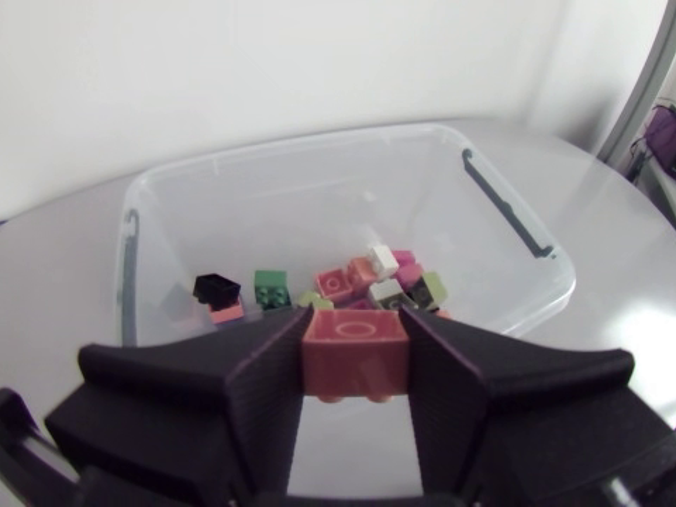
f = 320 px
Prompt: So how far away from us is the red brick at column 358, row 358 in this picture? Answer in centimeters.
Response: Somewhere near 9.1cm.

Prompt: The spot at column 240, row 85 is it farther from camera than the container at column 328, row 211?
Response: yes

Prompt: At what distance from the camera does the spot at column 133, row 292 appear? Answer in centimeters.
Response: 17.0cm, roughly.

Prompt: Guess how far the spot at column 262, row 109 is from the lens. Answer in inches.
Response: Roughly 19.2in.

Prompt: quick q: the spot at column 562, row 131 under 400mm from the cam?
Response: no

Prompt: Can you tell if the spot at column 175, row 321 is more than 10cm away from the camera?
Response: yes

